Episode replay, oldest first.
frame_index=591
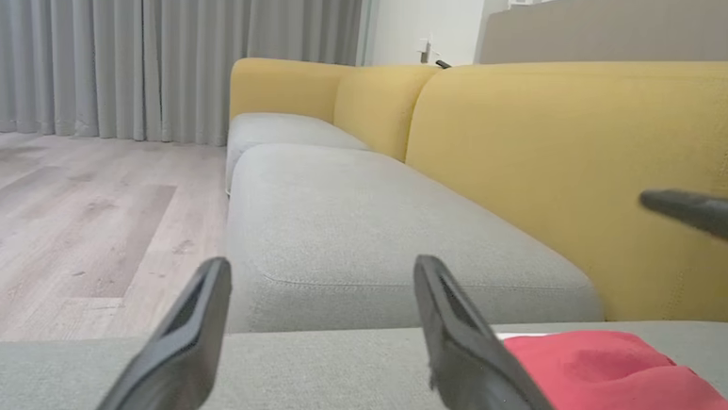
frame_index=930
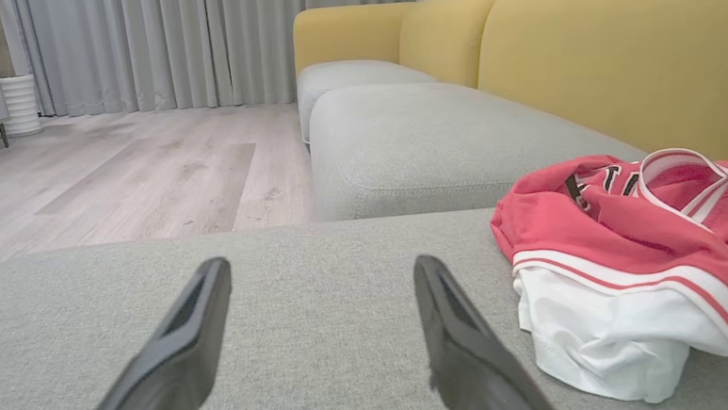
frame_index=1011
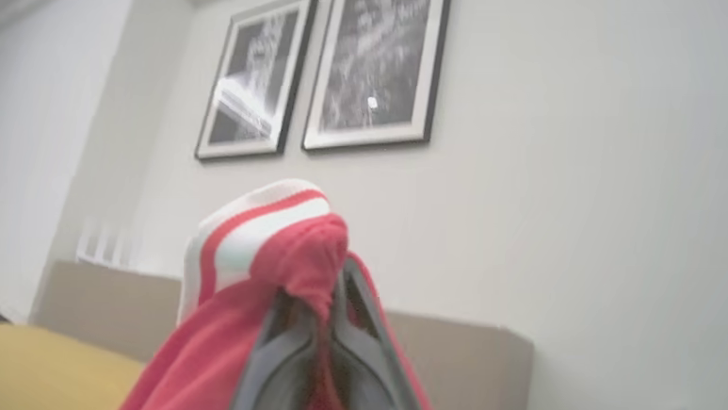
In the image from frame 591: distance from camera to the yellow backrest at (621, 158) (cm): 78.7
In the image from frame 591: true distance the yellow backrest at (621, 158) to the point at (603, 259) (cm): 16.7
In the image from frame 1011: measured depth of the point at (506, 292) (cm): 103.4
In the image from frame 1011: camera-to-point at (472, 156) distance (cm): 119.8
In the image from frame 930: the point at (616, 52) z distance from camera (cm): 100.0
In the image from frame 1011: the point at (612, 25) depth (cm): 116.8
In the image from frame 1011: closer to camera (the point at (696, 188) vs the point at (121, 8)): point at (696, 188)
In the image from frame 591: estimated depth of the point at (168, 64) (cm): 337.2
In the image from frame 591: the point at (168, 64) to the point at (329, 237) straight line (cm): 322.0
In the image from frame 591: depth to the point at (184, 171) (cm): 260.1
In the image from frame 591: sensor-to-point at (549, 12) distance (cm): 151.8
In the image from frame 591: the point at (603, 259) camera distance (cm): 79.3
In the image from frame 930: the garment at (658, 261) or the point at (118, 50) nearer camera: garment at (658, 261)
